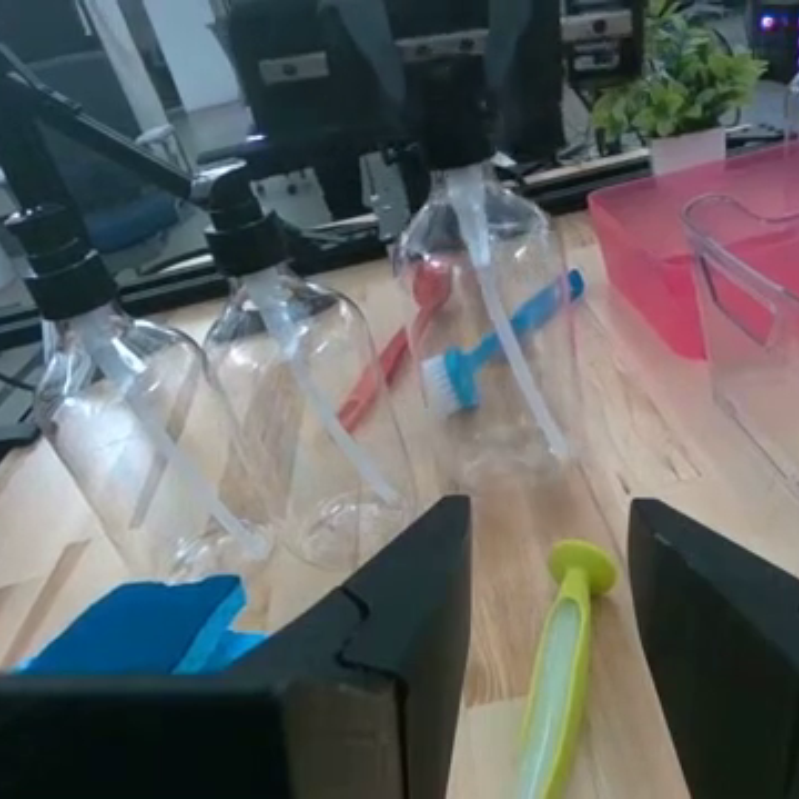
Question: Forward gap along the gripper's axis between gripper tips and the bottle at x=487, y=334?
a. 14.9 cm
b. 10.1 cm
c. 22.0 cm
Answer: c

Question: How far do I shift left or right to line up with the bottle at x=487, y=334 in cm?
Answer: 0.6 cm to the left.

